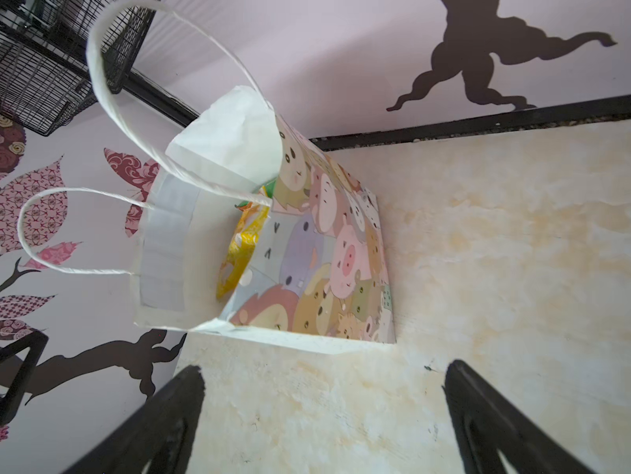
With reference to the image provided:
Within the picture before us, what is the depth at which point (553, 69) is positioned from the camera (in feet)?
0.956

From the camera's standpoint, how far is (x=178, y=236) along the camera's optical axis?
302 millimetres

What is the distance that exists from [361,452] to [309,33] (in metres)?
0.512

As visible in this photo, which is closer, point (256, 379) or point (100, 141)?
point (256, 379)

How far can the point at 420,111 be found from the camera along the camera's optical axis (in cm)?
40.6

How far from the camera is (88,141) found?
1.720 feet

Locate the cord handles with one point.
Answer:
(98,61)

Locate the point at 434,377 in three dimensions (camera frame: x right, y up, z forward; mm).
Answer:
(138, -152, 309)

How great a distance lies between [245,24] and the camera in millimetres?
363

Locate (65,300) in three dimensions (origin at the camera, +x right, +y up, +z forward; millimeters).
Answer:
(-485, -114, 534)

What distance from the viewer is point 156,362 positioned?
673mm

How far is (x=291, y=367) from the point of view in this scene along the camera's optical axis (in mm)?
435

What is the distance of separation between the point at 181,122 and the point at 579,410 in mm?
789

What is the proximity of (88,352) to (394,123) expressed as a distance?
740 mm

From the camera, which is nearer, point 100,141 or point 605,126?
point 605,126

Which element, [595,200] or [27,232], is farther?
[27,232]

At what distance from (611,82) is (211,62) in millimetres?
561

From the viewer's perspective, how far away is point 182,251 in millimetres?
301
